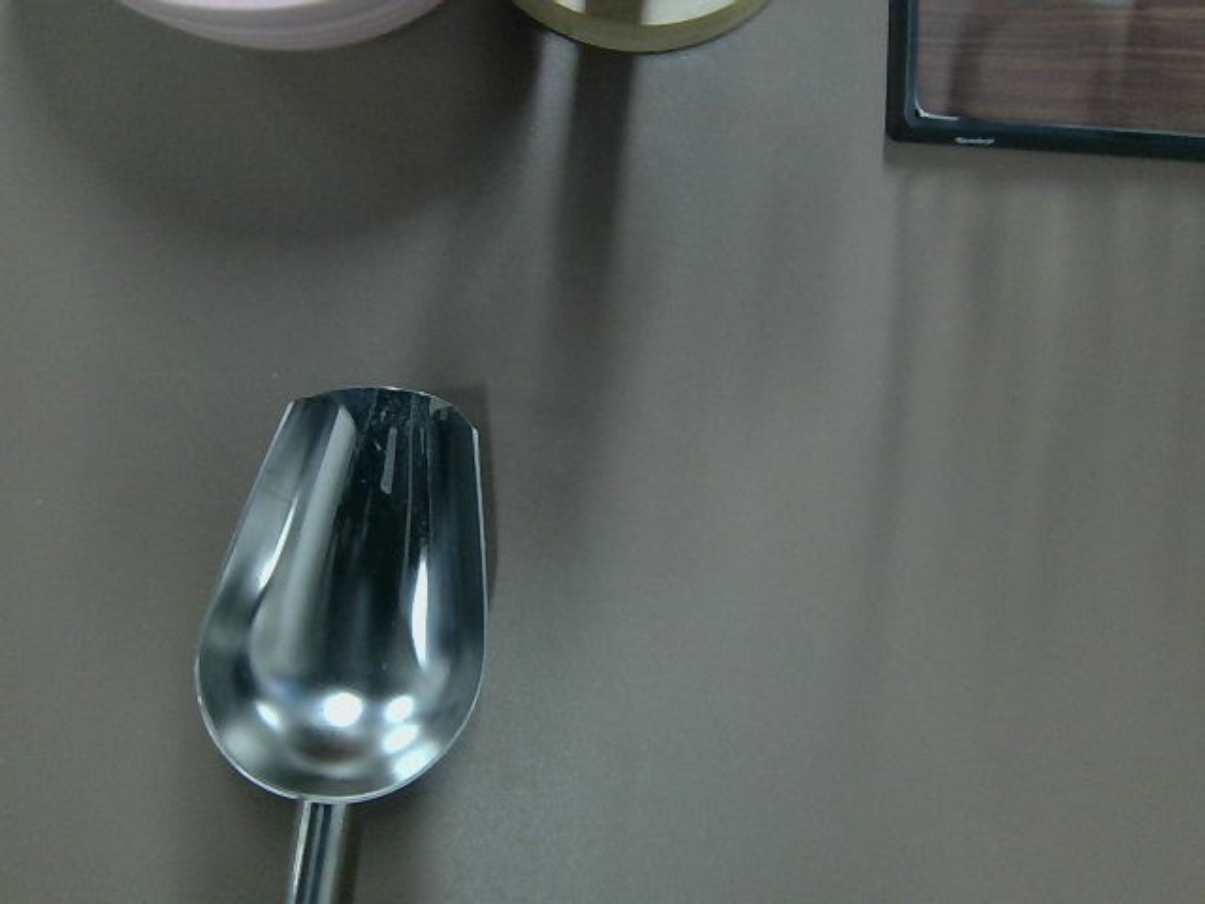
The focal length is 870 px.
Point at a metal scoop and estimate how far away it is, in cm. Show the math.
Position in the image: (341, 650)
Opposite edges: (200, 645), (482, 645)
Apparent size = 482 - 200 = 282 px
Real size ≈ 9.4 cm
Distance = focal length × real size / apparent size = 870 × 9.4 / 282 = 29.0 cm
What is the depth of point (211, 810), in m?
0.327
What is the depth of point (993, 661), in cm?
35.2
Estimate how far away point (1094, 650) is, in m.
0.356
